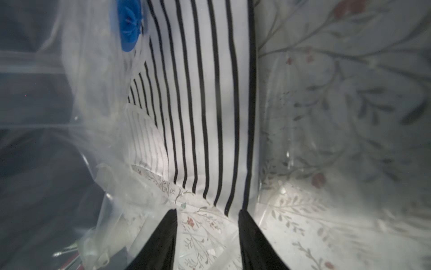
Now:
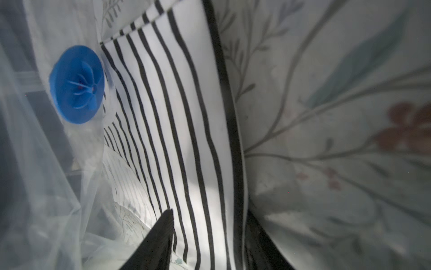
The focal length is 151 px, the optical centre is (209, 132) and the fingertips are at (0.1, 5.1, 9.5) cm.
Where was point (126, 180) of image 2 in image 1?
[141, 134]
